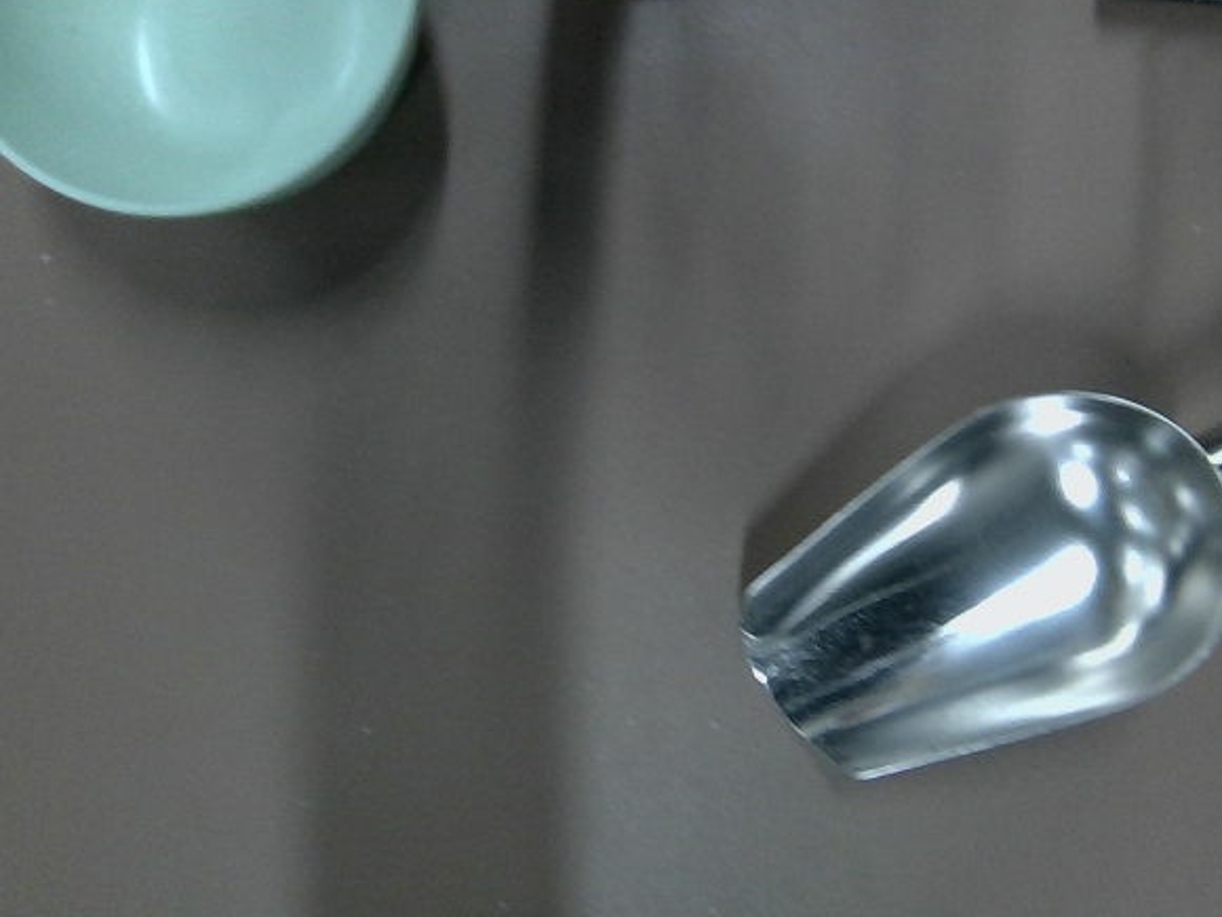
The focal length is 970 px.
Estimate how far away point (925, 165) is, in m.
0.314
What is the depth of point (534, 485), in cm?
31.8
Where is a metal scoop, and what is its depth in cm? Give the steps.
Location: (1037, 574)
Opposite edges: (1012, 400), (1107, 711)
Size in the image = sqrt((1107 - 1012)^2 + (711 - 400)^2) = 325 px
Physical size: about 9.5 cm
Distance = focal length * physical size / size in the image = 970 * 9.5 / 325 = 28.4 cm
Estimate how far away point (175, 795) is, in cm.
32.2
